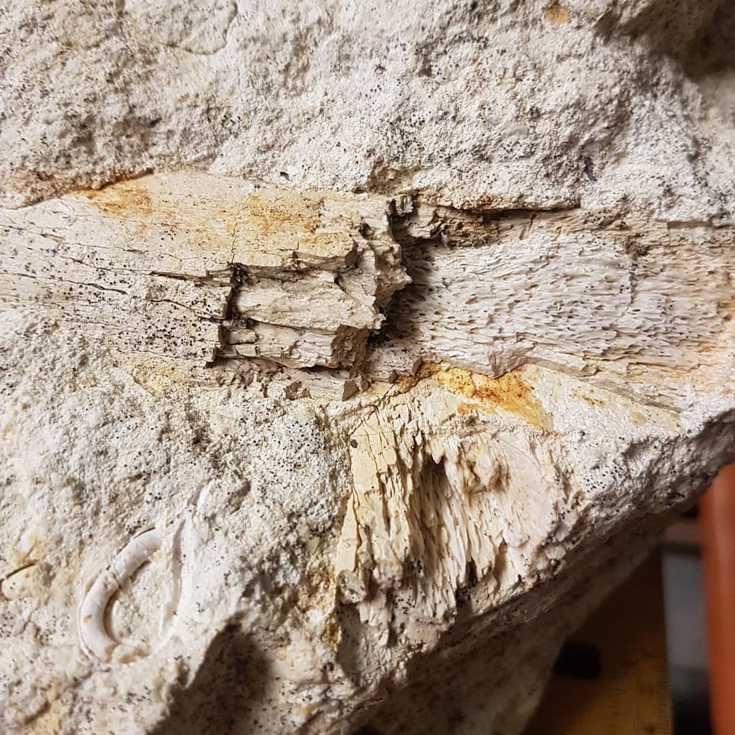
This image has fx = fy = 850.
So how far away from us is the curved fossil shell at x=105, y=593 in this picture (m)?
About 0.153 metres from the camera.

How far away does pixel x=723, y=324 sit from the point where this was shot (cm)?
The depth is 17.1 centimetres.

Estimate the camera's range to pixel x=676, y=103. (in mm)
172 millimetres or so.

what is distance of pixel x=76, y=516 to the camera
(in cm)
Roughly 15.6 centimetres.

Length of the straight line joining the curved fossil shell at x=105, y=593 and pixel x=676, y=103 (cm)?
Around 14.6 centimetres, point to point.

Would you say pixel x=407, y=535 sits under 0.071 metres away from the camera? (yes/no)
No.

